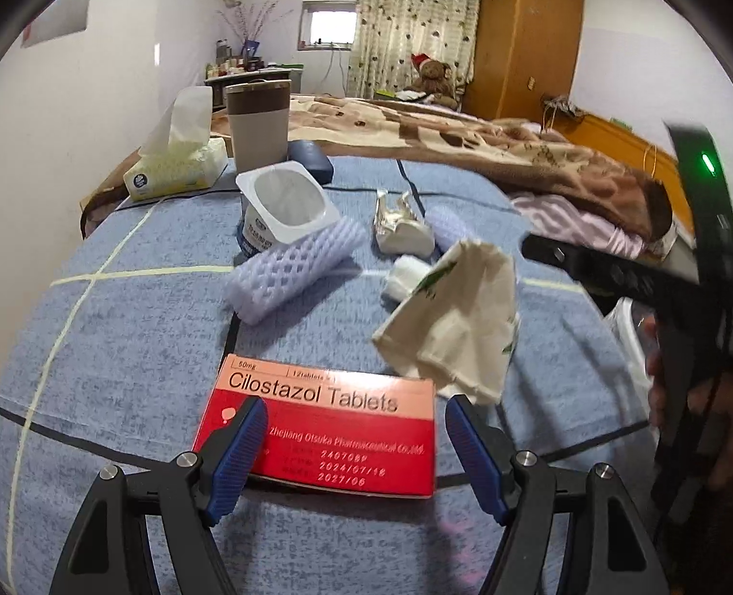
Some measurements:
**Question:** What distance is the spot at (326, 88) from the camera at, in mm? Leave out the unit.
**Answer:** 2128

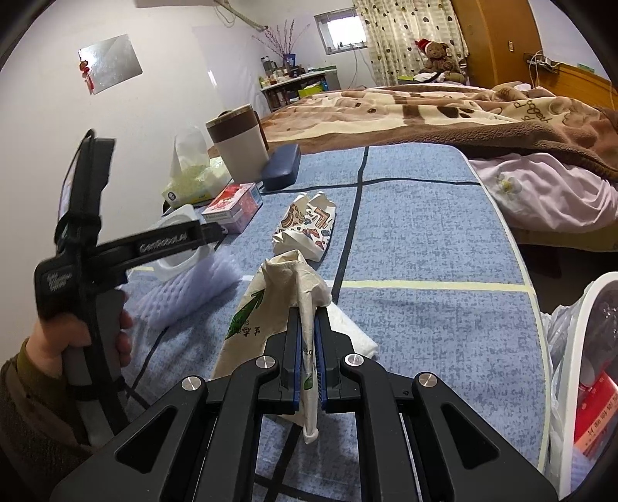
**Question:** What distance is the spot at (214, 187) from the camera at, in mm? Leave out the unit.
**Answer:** 404

